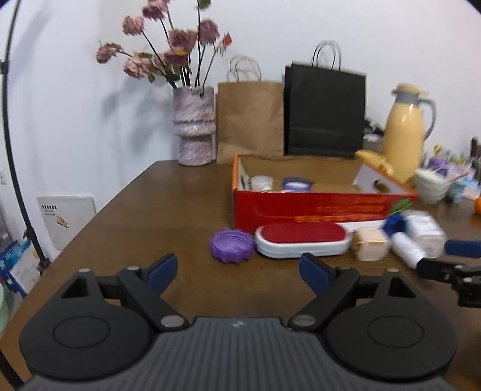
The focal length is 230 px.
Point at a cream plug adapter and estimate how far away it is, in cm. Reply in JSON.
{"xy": [370, 246], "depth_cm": 25.4}
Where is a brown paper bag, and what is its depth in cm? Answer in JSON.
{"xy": [249, 117], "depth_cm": 64.8}
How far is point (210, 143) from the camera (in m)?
0.67
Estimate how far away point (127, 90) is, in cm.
66.2
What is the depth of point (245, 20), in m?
0.57
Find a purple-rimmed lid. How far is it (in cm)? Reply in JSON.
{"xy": [296, 183], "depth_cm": 49.9}
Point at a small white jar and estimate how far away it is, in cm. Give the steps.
Location: (261, 182)
Edges: (250, 183), (272, 183)
Apparent size = 272 - 250 = 22 px
Real size ≈ 4.7 cm
Distance from the camera = focal length × real size / apparent size = 230 × 4.7 / 22 = 49.1 cm
